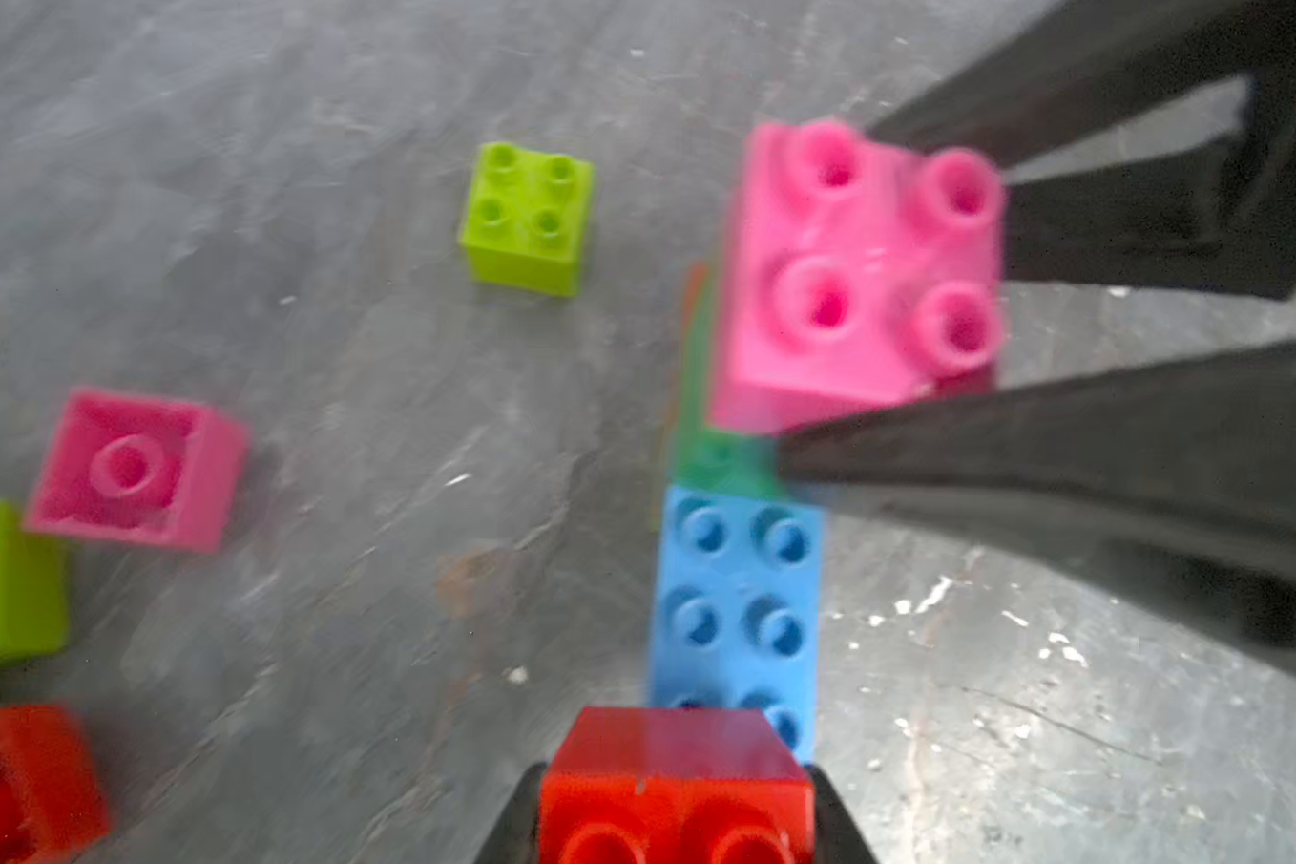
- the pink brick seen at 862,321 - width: 0.030 m.
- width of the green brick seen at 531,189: 0.033 m.
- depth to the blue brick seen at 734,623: 0.119 m.
